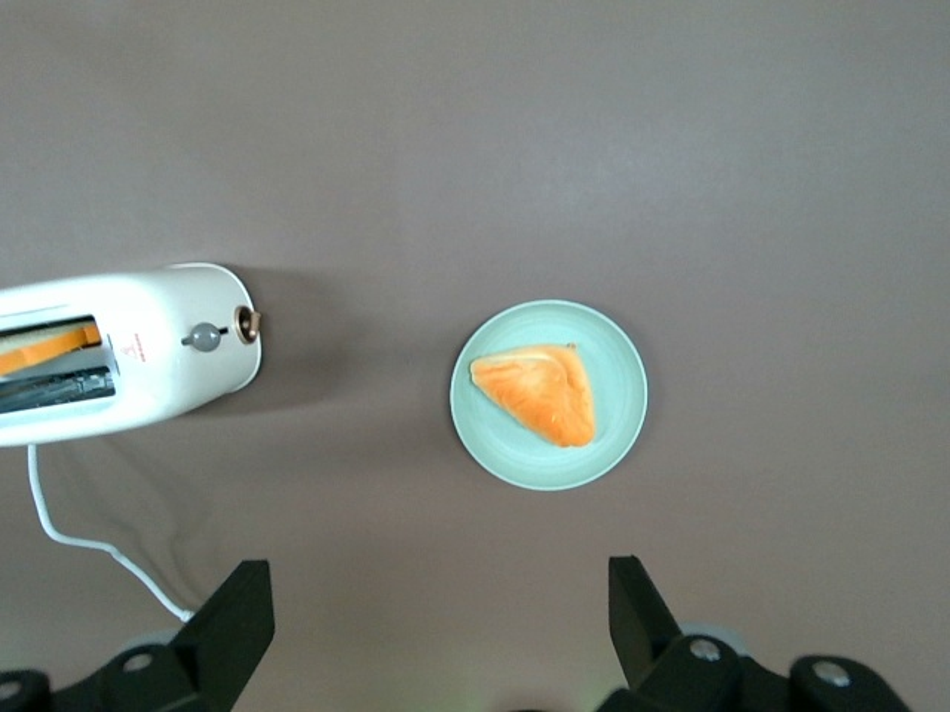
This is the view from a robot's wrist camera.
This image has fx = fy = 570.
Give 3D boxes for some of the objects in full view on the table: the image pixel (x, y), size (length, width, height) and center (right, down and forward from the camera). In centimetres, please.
1. light green plate: [499, 444]; [19.7, 19.5, 1.7]; [7.5, 4.2, 59.5] cm

